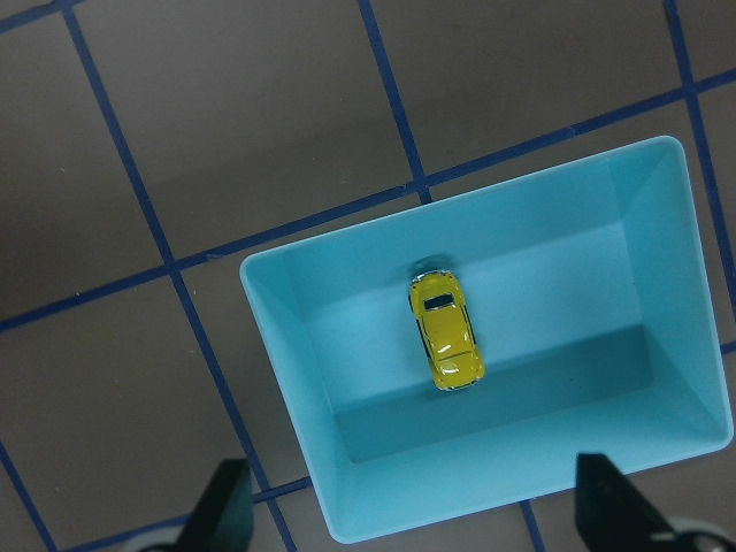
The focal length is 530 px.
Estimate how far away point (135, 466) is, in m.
0.53
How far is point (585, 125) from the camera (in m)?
0.46
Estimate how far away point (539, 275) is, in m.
0.48
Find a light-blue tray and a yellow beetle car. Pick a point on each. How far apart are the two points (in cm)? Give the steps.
Light-blue tray: pixel (576, 258), depth ≈ 47.5 cm
Yellow beetle car: pixel (435, 293), depth ≈ 45.6 cm
Gap in the image plane ≈ 13.2 cm
Depth gap = 47.5 - 45.6 = 1.9 cm
Straight-line distance = √(gap in the image plane² + depth gap²) = √(13.2² + 1.9²) = 13.3 cm
